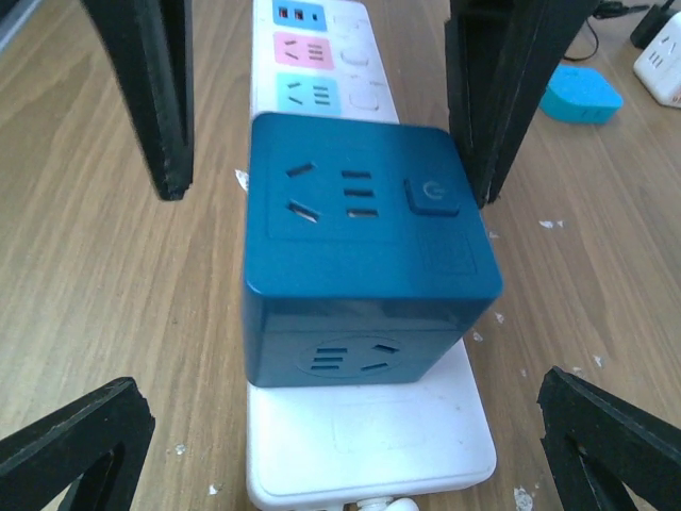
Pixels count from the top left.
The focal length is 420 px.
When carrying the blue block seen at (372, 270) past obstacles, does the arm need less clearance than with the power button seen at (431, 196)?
no
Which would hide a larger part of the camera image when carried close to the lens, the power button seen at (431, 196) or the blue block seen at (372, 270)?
the blue block
